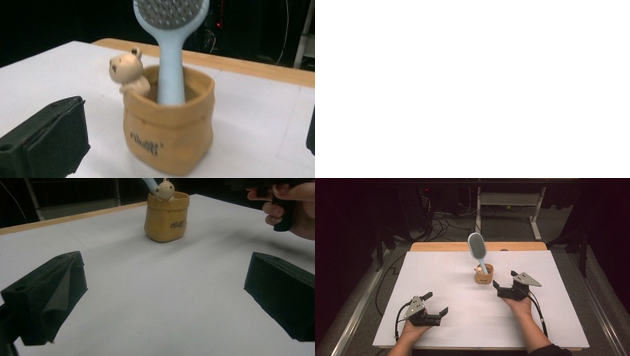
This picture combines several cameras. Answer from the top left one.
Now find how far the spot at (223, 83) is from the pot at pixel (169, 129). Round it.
About 19 cm apart.
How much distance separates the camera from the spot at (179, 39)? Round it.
I'd say 20 cm.
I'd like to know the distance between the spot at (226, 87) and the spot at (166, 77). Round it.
Around 15 cm, point to point.
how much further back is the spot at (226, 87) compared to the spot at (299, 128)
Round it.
That's about 9 cm.
